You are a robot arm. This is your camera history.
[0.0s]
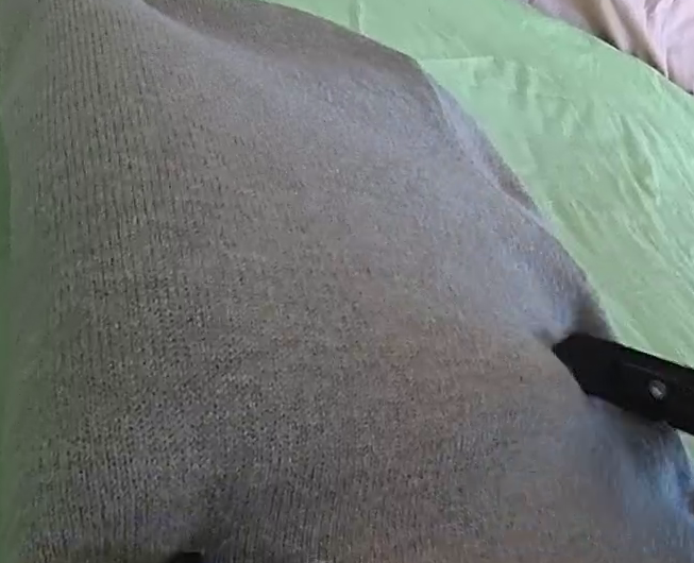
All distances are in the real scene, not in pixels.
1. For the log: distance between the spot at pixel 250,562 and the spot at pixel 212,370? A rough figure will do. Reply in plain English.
Straight-line distance, the spot at pixel 250,562 to the spot at pixel 212,370: 4 cm.
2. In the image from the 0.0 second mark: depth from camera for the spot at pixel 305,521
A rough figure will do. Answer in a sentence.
From the lens, the spot at pixel 305,521 is about 12 cm away.
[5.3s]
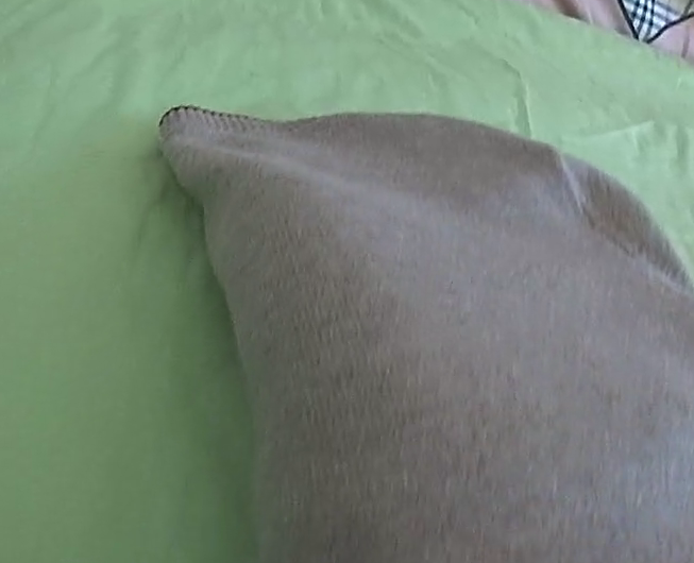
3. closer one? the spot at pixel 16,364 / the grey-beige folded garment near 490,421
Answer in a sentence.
In the depth comparison of the spot at pixel 16,364 and the grey-beige folded garment near 490,421, the closer one is the grey-beige folded garment near 490,421.
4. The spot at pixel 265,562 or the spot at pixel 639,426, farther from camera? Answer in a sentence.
As for the spot at pixel 265,562 and the spot at pixel 639,426, the farther away is the spot at pixel 639,426.
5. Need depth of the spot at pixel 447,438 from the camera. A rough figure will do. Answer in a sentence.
The z-distance from the camera to the spot at pixel 447,438 is 15 cm.
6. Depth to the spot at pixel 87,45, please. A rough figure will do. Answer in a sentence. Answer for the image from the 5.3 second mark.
The estimated depth of the spot at pixel 87,45 from the camera is 39 cm.
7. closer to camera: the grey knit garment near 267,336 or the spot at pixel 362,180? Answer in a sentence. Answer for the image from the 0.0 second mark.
Between the grey knit garment near 267,336 and the spot at pixel 362,180, the lens is nearest to the grey knit garment near 267,336.
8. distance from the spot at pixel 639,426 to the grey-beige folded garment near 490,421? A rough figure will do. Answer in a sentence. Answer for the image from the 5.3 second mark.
The spot at pixel 639,426 and the grey-beige folded garment near 490,421 are 6 cm apart.
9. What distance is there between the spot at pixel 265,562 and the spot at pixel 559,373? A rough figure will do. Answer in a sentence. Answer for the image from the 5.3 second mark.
The direct distance between the spot at pixel 265,562 and the spot at pixel 559,373 works out to 10 cm.
